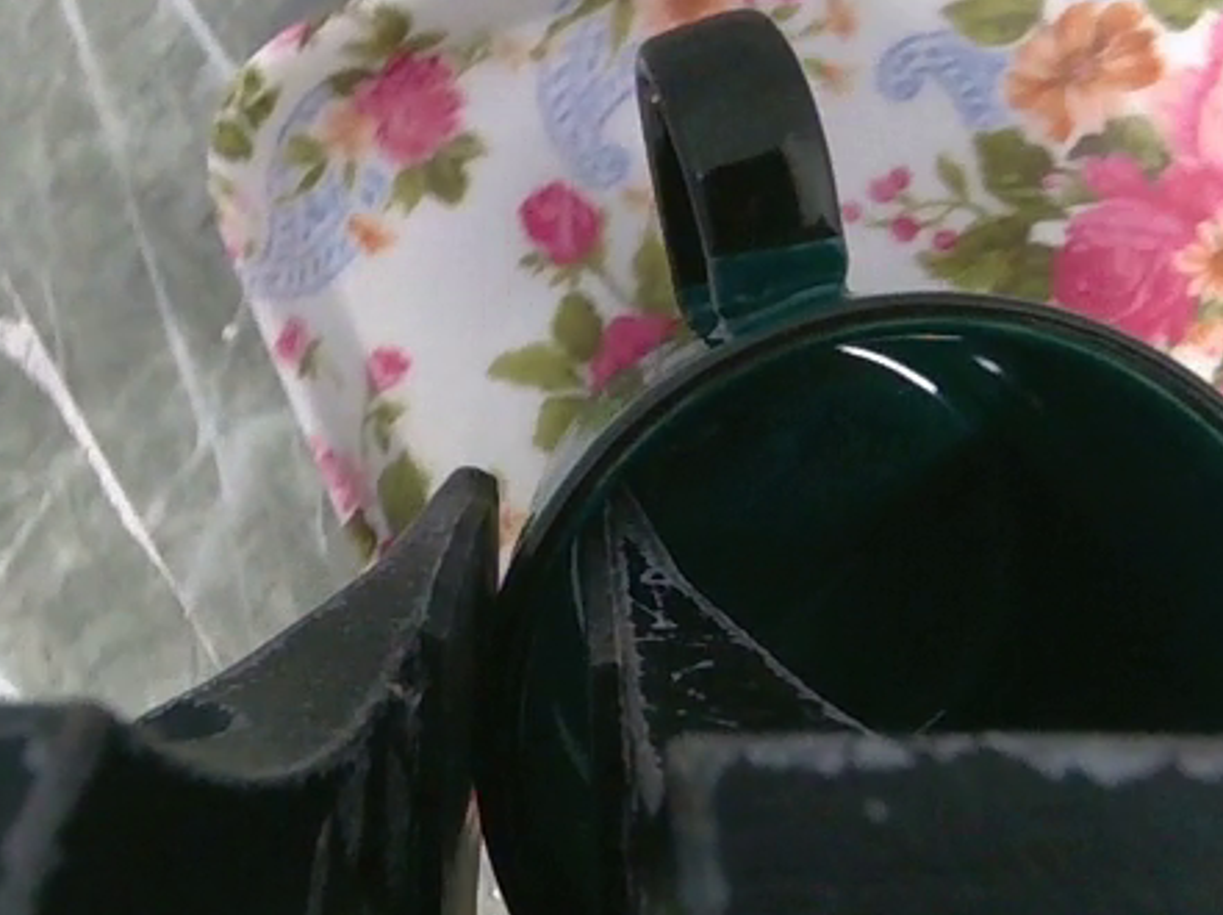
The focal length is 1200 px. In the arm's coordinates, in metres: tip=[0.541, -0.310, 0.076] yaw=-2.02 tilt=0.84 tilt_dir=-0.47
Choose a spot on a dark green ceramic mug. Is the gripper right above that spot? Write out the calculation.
Dark green ceramic mug: at (955, 500)
Where the gripper would land: (551, 442)
Gap right in the picture ~ 0.057 m
Gap up in the picture ~ -0.003 m
Picture right, in the arm's axes = (cos(yaw), sin(yaw)) = (cos(-2.02), sin(-2.02)) = (-0.434, -0.901)
Picture up, in the arm's axes = (-sin(yaw), cos(yaw)) = (0.901, -0.434)
Move = gap right * picture right + gap up * picture up = 0.057 * (-0.434, -0.901) + (-0.003) * (0.901, -0.434) = (-0.027, -0.050) m
Target = tip + move = (0.541, -0.310) + (-0.027, -0.050) = (0.514, -0.360) m
Distance to move = sqrt((-0.027)**2 + (-0.050)**2) = 0.057 m
Lined up (within 0.02 m)? 0.057 >= 0.02, so no
